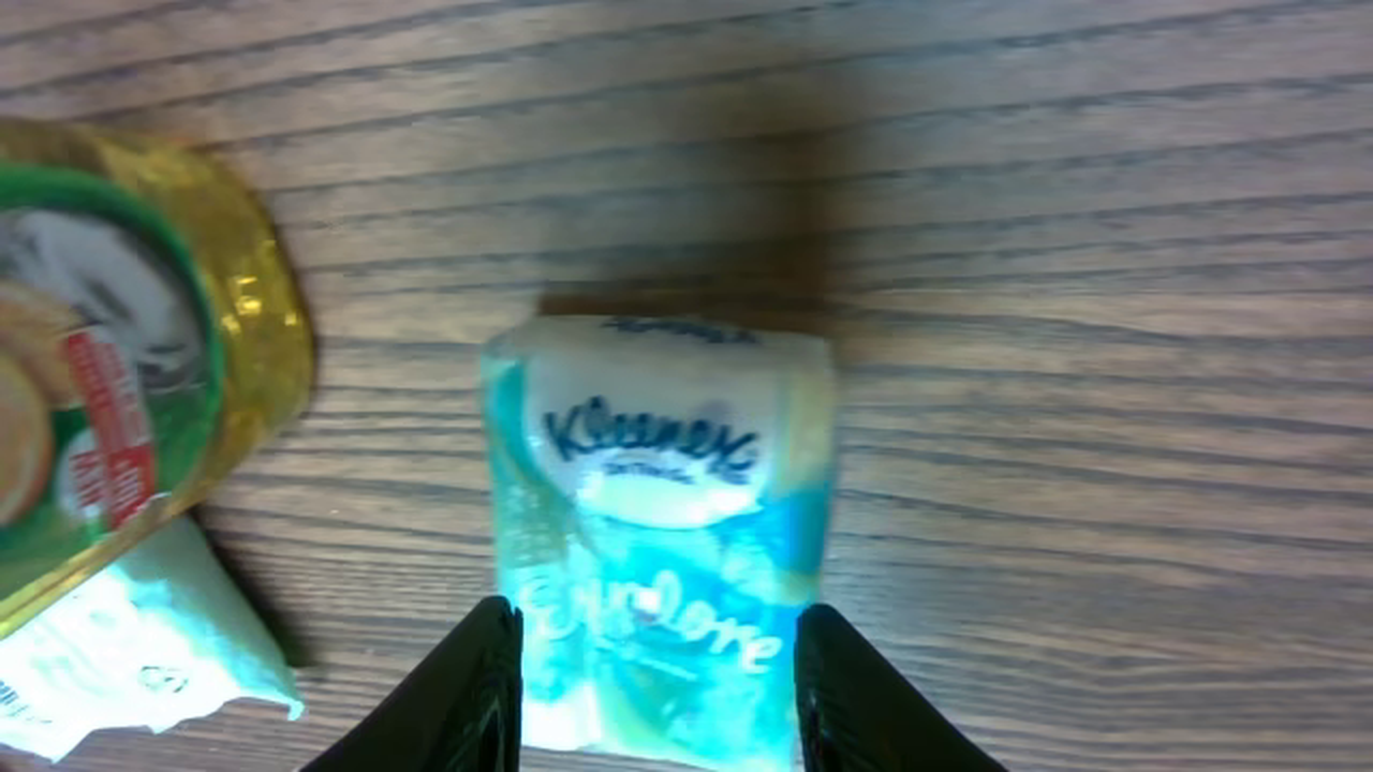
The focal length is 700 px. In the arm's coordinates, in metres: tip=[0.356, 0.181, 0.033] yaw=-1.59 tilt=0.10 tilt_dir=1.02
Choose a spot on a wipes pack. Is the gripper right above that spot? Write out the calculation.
Wipes pack: at (659, 417)
Spot straight below the gripper: (682, 610)
Offset right in the image ≈ -0.004 m
Offset up in the image ≈ 0.028 m
Image right, in the arm's axes = (cos(yaw), sin(yaw)) = (cos(-1.59), sin(-1.59)) = (-0.019, -1.000)
Image up, in the arm's axes = (-sin(yaw), cos(yaw)) = (1.000, -0.019)
Move = offset right × image right + offset up × image up = -0.004 × (-0.019, -1.000) + 0.028 × (1.000, -0.019) = (0.028, 0.003) m
Target = tip + move = (0.356, 0.181) + (0.028, 0.003) = (0.384, 0.184) m
Length of the move = √(0.028² + 0.003²) = 0.028 m
Lined up (within 0.02 m)? 0.028 ≥ 0.02, so no
